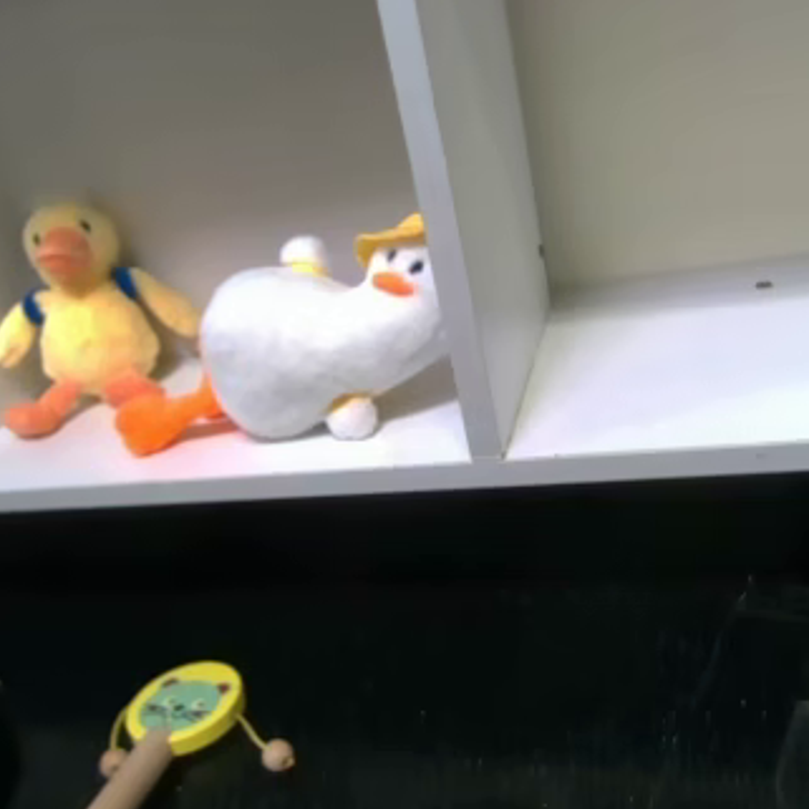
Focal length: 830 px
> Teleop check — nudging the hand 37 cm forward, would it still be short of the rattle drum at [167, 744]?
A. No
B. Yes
A.
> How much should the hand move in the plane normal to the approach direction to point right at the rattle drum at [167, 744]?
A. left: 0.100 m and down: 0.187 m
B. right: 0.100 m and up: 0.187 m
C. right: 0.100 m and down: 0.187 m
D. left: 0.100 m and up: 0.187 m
A.
